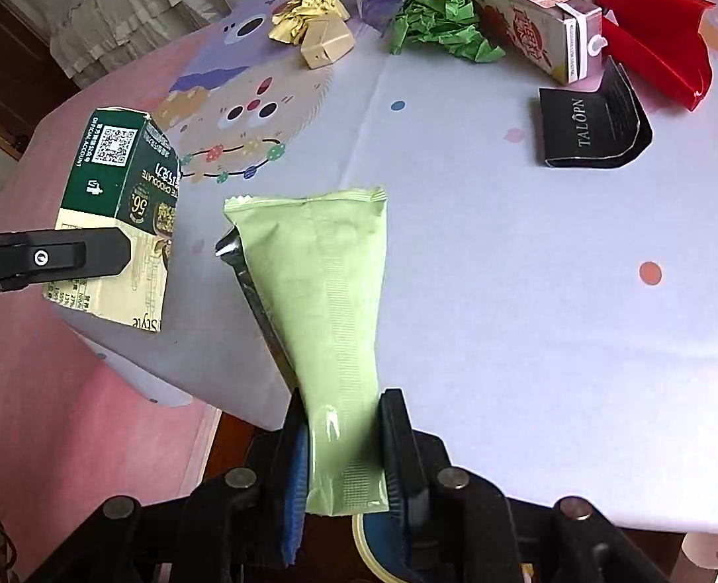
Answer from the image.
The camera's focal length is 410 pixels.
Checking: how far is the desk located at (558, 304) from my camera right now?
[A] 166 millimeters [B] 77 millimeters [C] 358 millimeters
A
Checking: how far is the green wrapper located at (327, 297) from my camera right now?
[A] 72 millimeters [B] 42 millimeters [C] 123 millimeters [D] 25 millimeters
C
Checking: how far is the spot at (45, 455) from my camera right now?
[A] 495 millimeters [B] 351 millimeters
A
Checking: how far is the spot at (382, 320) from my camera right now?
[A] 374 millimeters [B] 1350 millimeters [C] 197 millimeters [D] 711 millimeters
C
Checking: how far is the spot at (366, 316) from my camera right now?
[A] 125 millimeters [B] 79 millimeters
A
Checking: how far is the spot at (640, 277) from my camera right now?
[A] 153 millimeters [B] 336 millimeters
A
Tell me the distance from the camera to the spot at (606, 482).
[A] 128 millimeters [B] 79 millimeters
A
